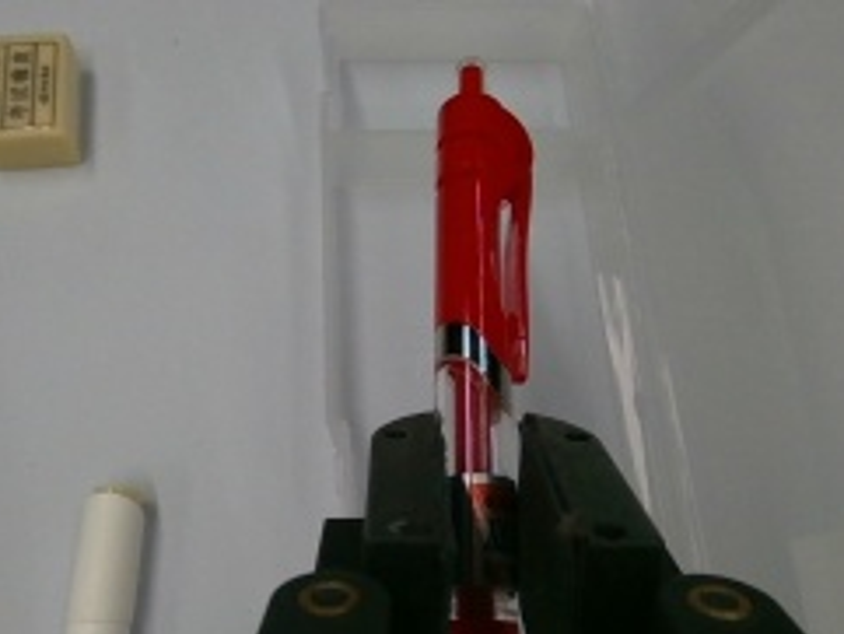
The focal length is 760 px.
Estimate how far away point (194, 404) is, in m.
0.180
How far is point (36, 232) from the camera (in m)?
0.194
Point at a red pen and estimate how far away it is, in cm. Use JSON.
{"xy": [481, 134], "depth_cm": 10.6}
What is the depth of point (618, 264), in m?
0.197
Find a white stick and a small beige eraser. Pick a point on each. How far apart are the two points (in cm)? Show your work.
White stick: at (106, 572), depth: about 15.7 cm
Small beige eraser: at (29, 61), depth: about 19.5 cm
Gap across the image: about 12.9 cm
Depth gap = 19.5 - 15.7 = 3.8 cm
Total distance = sqrt(gap across the image^2 + depth gap^2) = sqrt(12.9^2 + 3.8^2) = 13.4 cm
